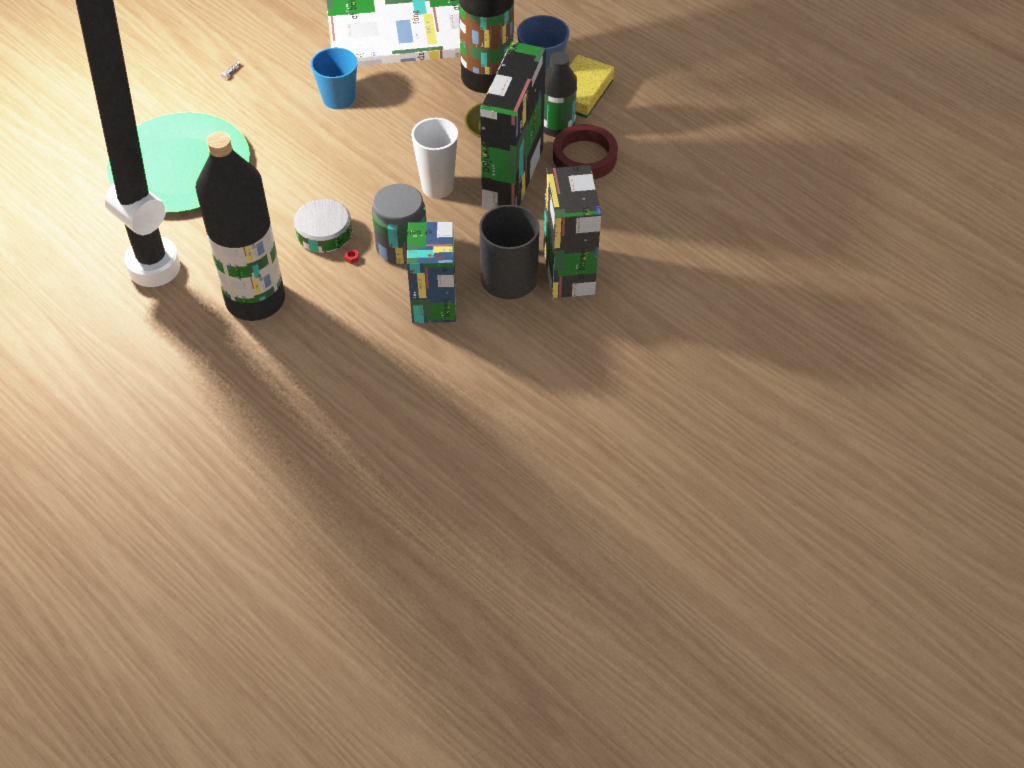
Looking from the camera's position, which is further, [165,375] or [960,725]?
[165,375]

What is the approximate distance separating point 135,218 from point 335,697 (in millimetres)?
726

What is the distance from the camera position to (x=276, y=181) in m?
2.111

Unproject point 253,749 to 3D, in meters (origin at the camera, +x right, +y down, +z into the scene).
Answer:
(-0.300, 0.424, 1.561)

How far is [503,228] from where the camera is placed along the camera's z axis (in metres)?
1.966

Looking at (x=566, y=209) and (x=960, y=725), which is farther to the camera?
(x=566, y=209)

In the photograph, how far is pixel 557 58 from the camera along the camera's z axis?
2079mm

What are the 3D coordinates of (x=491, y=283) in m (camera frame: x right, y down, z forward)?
(-0.030, -0.146, 1.954)

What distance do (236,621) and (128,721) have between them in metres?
0.170

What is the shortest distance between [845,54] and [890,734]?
1217 millimetres

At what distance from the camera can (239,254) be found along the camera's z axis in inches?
72.01

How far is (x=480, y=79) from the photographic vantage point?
7.258 feet

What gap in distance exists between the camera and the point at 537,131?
6.818 ft

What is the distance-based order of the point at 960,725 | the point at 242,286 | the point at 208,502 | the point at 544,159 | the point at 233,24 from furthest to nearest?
the point at 233,24 → the point at 544,159 → the point at 242,286 → the point at 208,502 → the point at 960,725

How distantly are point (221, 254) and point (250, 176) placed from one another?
0.433 feet

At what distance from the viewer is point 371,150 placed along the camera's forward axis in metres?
2.153

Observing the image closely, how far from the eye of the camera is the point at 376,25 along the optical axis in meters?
2.310

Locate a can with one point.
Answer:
(323, 225)
